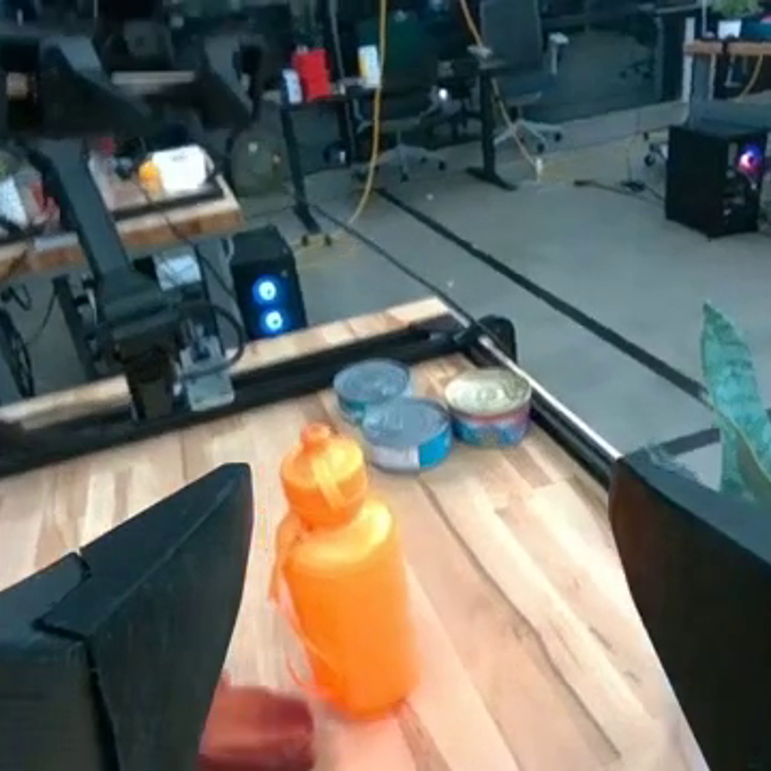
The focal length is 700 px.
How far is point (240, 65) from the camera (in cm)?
48.6
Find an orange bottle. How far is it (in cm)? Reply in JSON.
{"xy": [339, 560], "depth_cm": 38.3}
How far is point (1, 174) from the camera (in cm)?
181.9
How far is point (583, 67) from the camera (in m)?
5.23
